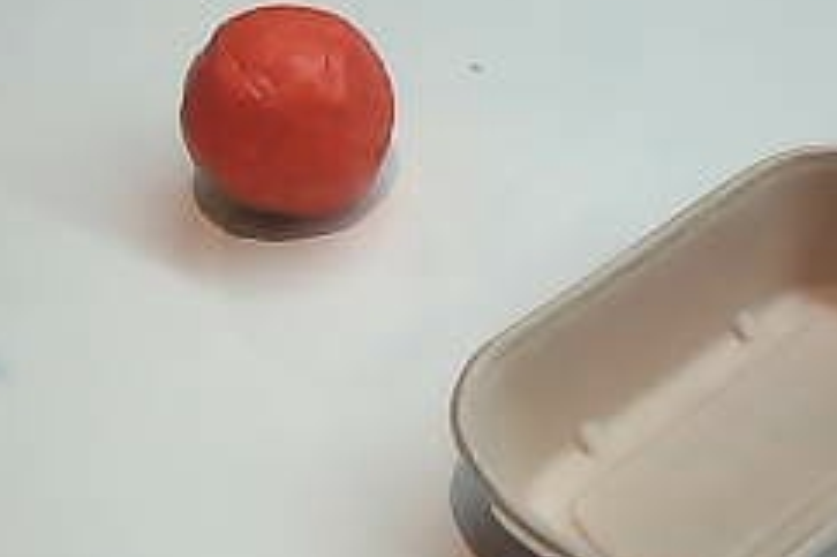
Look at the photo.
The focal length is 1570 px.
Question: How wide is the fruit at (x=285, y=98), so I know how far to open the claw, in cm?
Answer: 7.1cm

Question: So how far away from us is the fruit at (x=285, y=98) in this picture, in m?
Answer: 0.525m

